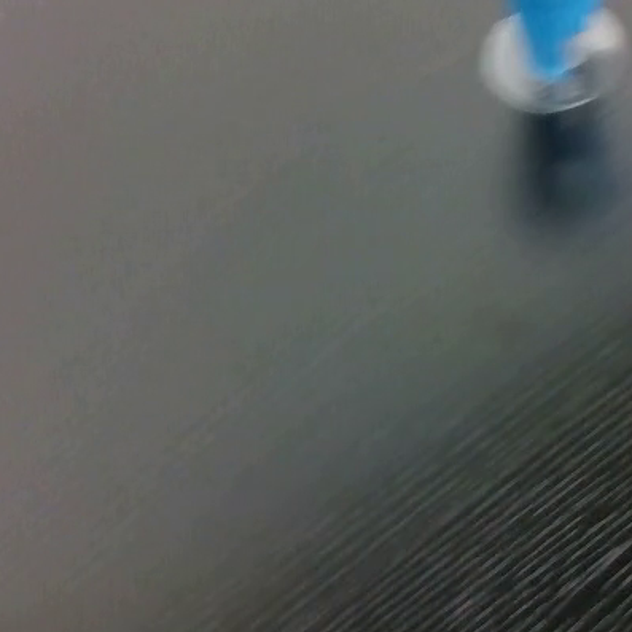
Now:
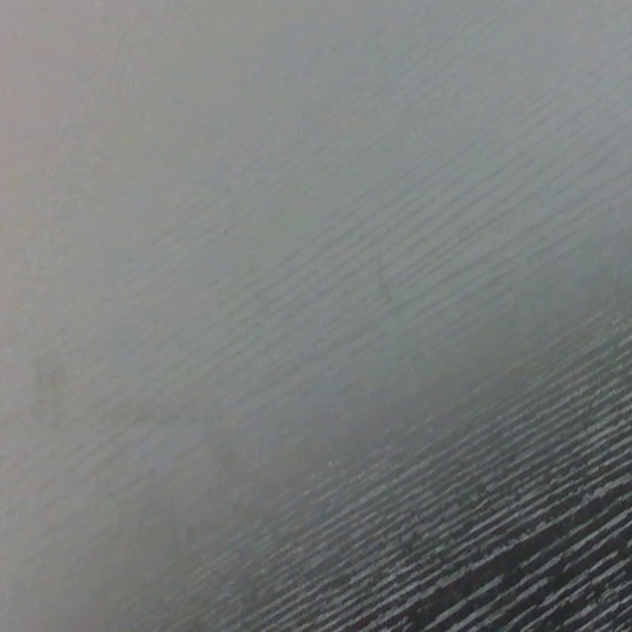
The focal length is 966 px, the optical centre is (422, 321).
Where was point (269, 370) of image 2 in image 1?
[132, 572]
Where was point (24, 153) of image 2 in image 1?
out of view
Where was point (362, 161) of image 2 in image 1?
[210, 348]
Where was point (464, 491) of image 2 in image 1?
out of view
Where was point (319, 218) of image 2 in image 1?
[172, 410]
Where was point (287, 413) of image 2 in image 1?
[154, 616]
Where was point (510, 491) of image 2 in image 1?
out of view
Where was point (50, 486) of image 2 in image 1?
out of view
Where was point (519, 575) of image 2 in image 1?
out of view
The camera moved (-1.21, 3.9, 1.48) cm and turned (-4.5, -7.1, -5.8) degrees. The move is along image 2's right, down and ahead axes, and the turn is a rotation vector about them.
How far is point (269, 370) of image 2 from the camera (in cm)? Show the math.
Match in image 1: (132, 572)
Lens distortion: small
Without the rotation = (132, 572) rotated by (4.5, 7.1, 5.8) degrees = (243, 463)
Parallax in y = 463 - 370 = 93 px
Pixels from centre = 463 - 321 = 142 px
Depth = (focal length * move down - pixels from centre * move ahead) / parallax = (966 * 3.9 - 142 * 1.48) / 93 = (3767.4 - 210.16) / 93 = 3557.24 / 93 = 38.2 cm
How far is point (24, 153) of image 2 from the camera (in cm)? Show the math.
Match in image 1: out of view, so can't triangulate
Estimated depth ≈ 44.8 cm
